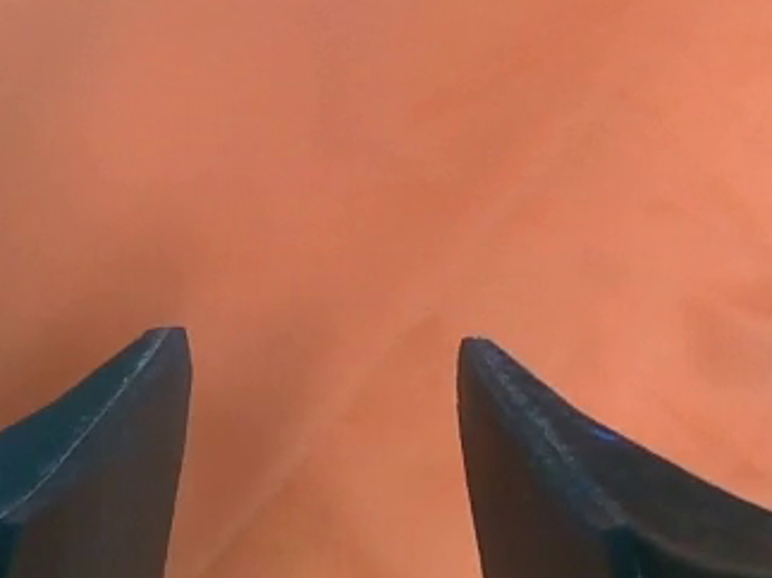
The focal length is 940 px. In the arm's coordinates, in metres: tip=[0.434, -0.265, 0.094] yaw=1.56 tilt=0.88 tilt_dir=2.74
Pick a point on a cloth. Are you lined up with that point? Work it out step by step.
Cloth: at (491, 68)
Going straight down, the gripper lands at: (191, 297)
Error right in the picture ≈ 0.077 m
Error up in the picture ≈ 0.055 m
Picture right, in the arm's axes = (cos(yaw), sin(yaw)) = (cos(1.56), sin(1.56)) = (0.011, 1.000)
Picture up, in the arm's axes = (-sin(yaw), cos(yaw)) = (-1.000, 0.011)
Move = error right × picture right + error up × picture up = 0.077 × (0.011, 1.000) + 0.055 × (-1.000, 0.011) = (-0.054, 0.078) m
Target = tip + move = (0.434, -0.265) + (-0.054, 0.078) = (0.380, -0.187) m
Distance to move = √((-0.054)² + 0.078²) = 0.095 m
Lined up (within 0.02 m)? 0.095 ≥ 0.02, so no
